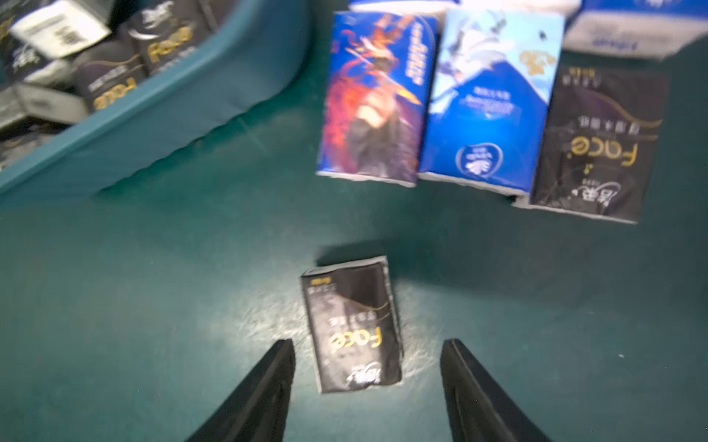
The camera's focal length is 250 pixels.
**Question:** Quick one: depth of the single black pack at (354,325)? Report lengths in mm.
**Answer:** It's 135 millimetres away.

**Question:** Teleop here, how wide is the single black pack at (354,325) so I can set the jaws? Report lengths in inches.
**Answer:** Somewhere near 1.9 inches.

